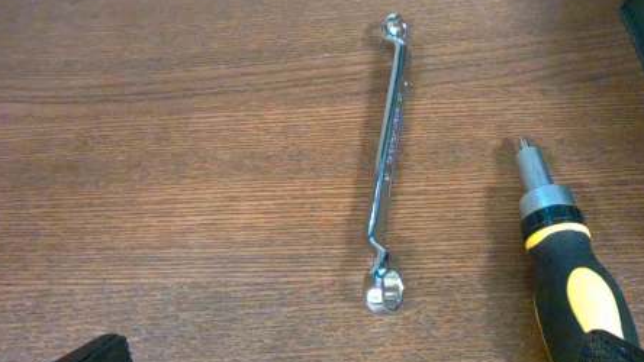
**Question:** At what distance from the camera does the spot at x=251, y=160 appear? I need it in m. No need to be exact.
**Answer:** It's roughly 0.24 m from the lens.

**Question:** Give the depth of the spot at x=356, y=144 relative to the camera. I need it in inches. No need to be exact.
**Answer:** 9 in from the camera.

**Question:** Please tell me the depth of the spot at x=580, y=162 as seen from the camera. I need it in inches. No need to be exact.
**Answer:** Its depth is about 8 in.

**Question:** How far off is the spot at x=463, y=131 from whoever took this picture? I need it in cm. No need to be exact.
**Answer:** Estimated at 23 cm.

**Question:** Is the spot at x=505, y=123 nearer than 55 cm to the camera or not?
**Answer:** yes

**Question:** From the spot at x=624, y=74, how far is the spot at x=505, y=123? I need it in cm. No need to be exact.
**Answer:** Roughly 7 cm.

